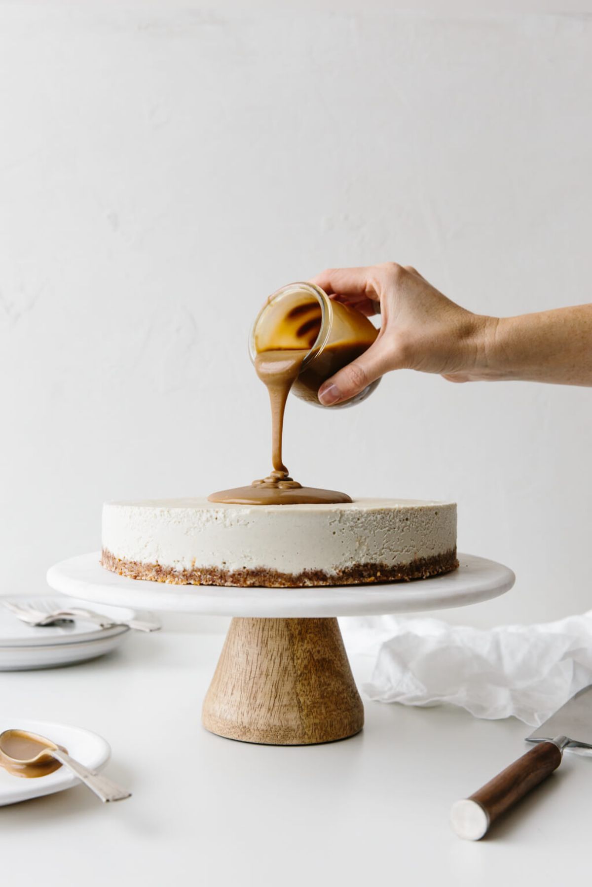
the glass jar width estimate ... 0.066 metres
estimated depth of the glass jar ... 0.804 metres
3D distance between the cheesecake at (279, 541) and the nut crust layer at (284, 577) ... 0.022 metres
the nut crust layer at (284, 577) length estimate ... 0.206 metres
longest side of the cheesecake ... 0.207 metres
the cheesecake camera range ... 0.701 metres
